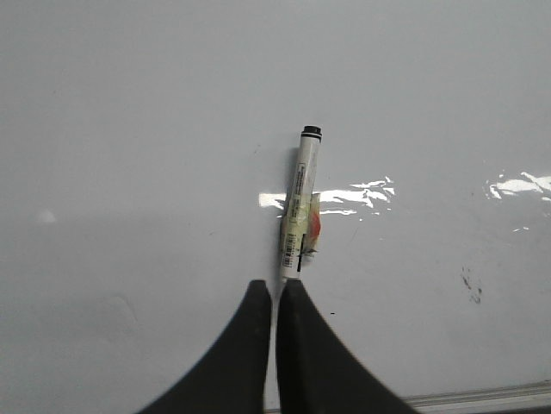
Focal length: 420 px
closest to lens, the surface at x=182, y=386 or the surface at x=539, y=14: surface at x=182, y=386
3D dist the surface at x=459, y=165 to the unmarked whiteboard @ x=128, y=128 (inches): 10.3
depth reading for the unmarked whiteboard @ x=128, y=128 (inches): 12.7
Distance (the surface at x=454, y=291, the surface at x=448, y=304) (inches): 0.4
the surface at x=170, y=47 camera range (inches): 13.0
viewer distance to the surface at x=459, y=165 (inches): 13.6
camera-to-surface at x=454, y=291 distance (inches): 13.5
